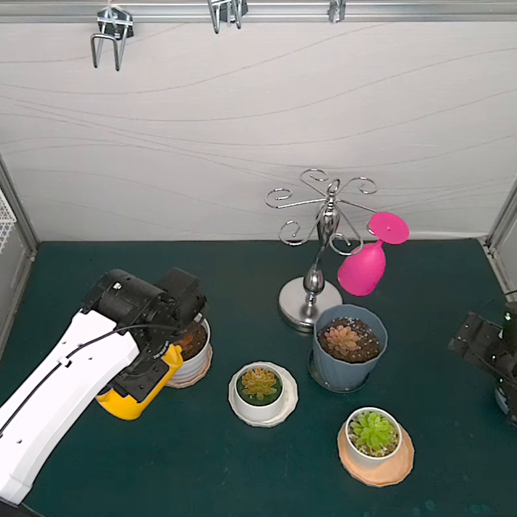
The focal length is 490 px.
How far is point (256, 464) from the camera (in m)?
0.88
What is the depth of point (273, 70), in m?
0.94
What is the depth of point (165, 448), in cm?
89.7
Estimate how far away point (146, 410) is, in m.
0.79
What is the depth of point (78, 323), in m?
0.49
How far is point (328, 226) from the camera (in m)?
0.91
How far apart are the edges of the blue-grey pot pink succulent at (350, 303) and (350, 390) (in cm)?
16.9
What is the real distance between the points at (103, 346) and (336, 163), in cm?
84.2
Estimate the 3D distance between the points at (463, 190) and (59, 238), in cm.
100.7
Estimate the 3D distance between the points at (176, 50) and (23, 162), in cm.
45.5
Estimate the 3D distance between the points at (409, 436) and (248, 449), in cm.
29.6
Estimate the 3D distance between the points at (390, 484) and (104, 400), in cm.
50.9
